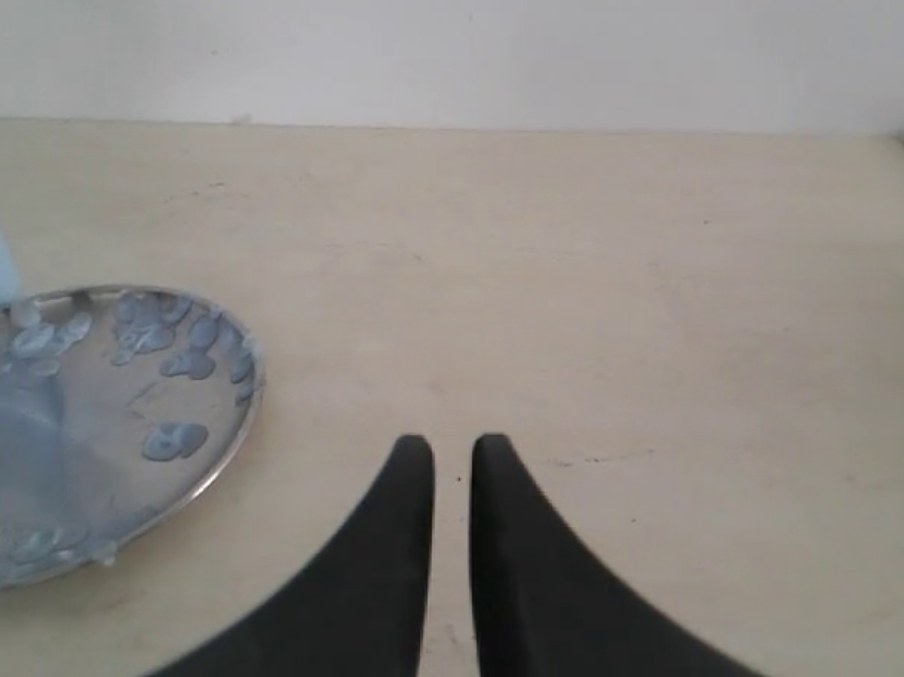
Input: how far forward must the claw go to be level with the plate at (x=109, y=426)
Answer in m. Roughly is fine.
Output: 0.22 m.
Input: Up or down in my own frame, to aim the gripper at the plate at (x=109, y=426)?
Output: Down.
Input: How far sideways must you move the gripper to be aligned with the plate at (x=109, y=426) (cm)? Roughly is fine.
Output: Left 17 cm.
